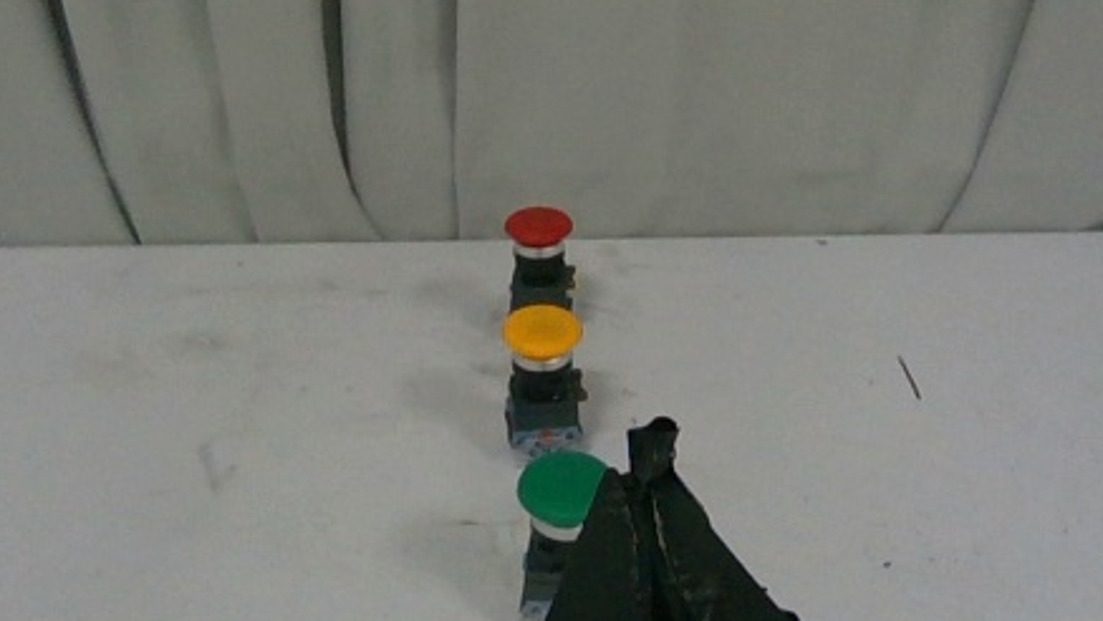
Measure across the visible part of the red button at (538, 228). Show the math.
Physical size: about 3.7 cm
Edges: (506, 228), (571, 228)
Size in pixels = 571 - 506 = 65 px
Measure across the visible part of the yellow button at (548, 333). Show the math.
Physical size: about 3.7 cm
Edges: (503, 333), (581, 333)
Size in pixels = 581 - 503 = 78 px
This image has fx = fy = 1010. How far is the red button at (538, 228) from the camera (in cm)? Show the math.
Depth = focal length * physical size / size in pixels = 1010 * 3.7 / 65 = 57.5 cm
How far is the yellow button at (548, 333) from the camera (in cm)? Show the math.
Depth = focal length * physical size / size in pixels = 1010 * 3.7 / 78 = 47.9 cm
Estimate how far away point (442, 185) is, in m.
0.67
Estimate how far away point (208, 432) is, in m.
0.54
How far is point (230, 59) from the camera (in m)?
0.61
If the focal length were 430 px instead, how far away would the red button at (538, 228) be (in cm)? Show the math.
Depth = focal length * physical size / size in pixels = 430 * 3.7 / 65 = 24.5 cm
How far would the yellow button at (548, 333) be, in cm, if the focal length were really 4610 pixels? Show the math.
Depth = focal length * physical size / size in pixels = 4610 * 3.7 / 78 = 218.7 cm
